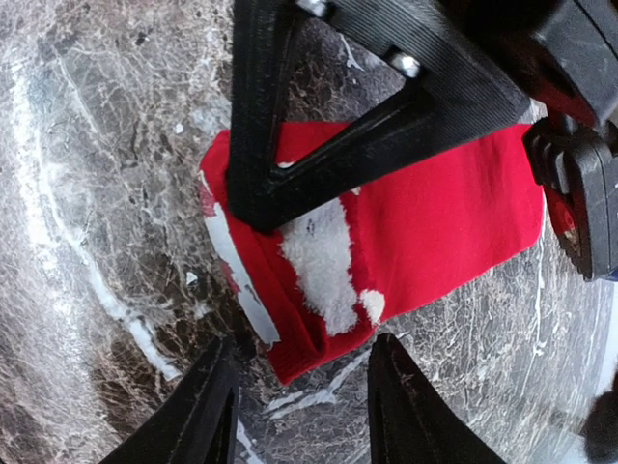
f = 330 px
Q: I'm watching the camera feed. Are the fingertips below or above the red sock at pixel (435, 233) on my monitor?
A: below
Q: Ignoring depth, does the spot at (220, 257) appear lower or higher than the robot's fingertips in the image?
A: higher
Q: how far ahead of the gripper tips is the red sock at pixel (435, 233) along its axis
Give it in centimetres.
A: approx. 7.0 cm
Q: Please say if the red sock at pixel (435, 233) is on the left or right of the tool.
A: right
